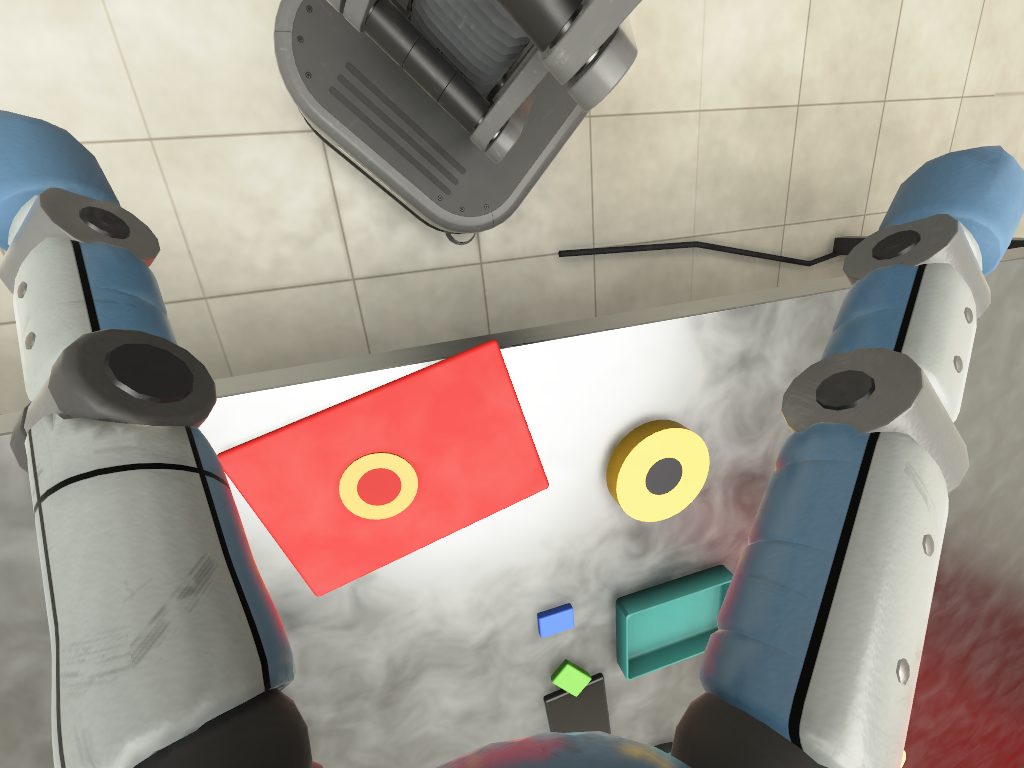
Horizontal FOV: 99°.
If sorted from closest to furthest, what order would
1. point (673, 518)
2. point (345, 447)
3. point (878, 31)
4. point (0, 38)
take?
point (345, 447) < point (673, 518) < point (0, 38) < point (878, 31)

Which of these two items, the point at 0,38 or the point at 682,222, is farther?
the point at 682,222

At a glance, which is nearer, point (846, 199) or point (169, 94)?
point (169, 94)

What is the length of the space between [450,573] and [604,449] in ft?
0.60

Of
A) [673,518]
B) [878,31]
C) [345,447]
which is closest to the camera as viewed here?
[345,447]

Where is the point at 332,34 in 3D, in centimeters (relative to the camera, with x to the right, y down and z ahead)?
(-26.9, -52.4, 65.7)

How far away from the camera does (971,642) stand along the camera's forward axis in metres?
0.76

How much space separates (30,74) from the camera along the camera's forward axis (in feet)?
2.47

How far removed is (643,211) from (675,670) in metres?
1.01

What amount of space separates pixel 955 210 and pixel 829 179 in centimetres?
157.2

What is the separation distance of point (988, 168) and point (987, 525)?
0.89m

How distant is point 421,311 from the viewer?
1.06 metres

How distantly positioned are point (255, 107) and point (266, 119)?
0.083 feet

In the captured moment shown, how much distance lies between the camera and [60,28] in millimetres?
745

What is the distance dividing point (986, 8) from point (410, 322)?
5.961ft

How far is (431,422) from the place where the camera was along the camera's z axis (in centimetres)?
34.5

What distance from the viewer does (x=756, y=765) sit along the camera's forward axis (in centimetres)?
3.6

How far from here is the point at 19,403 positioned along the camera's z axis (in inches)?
35.34

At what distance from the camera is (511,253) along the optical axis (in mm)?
1076

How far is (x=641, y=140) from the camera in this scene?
1.07 meters

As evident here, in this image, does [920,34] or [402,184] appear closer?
[402,184]

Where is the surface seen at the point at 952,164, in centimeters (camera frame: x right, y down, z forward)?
(6.7, -3.3, 6.7)

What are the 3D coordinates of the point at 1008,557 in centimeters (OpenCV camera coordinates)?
(79.0, 27.6, 69.6)
